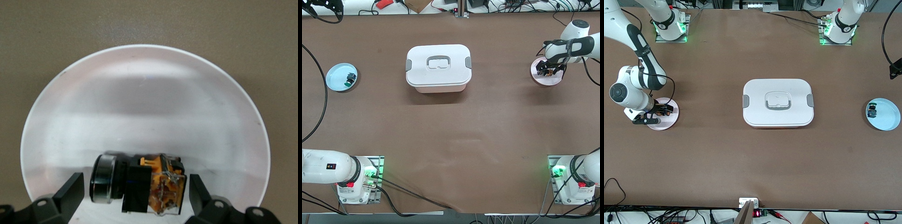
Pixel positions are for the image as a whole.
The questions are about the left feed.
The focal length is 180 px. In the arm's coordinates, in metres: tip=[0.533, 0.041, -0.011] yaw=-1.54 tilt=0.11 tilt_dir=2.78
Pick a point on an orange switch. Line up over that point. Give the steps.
Orange switch: at (139, 186)
Where the gripper would land: (138, 178)
Gap right in the image ≈ 0.006 m
Gap up in the image ≈ 0.017 m, ignoring height (the point only appears below the landing spot because of the viewpoint)
Image right, in the arm's axes = (cos(yaw), sin(yaw)) = (cos(-1.54), sin(-1.54)) = (0.031, -1.000)
Image up, in the arm's axes = (-sin(yaw), cos(yaw)) = (1.000, 0.031)
Move = gap right · image right + gap up · image up = 0.006 · (0.031, -1.000) + 0.017 · (1.000, 0.031) = (0.017, -0.005) m
Goal = tip + move = (0.533, 0.041) + (0.017, -0.005) = (0.550, 0.036) m
Length of the move = √(0.017² + (-0.005)²) = 0.018 m
Already lined up (within 0.02 m)? 0.018 < 0.02, so yes
